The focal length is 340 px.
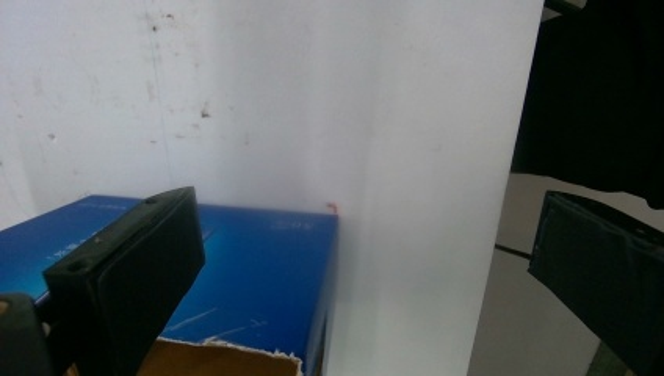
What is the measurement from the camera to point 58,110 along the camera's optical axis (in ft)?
0.996

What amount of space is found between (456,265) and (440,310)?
0.052 m

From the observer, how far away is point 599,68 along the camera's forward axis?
13.79 inches

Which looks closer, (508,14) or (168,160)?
(508,14)

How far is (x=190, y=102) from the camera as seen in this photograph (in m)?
0.288

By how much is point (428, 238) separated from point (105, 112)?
1.011ft

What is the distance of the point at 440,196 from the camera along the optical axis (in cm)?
29.0

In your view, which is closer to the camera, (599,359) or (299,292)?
(299,292)

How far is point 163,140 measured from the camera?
30.2 centimetres

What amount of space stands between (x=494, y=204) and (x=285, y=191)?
18.0 cm

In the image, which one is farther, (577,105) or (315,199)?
(577,105)

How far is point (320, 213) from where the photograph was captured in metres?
0.307

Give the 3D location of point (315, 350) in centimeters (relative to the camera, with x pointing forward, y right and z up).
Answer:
(19.3, -1.0, -9.2)

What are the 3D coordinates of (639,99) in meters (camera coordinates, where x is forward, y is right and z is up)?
(0.340, 0.310, 0.090)

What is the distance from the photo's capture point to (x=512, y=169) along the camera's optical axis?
1.416 feet

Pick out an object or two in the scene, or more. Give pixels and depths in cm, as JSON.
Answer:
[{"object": "blue box", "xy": [259, 274], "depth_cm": 21.5}]

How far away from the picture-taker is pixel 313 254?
242mm

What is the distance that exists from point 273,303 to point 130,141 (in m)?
0.217
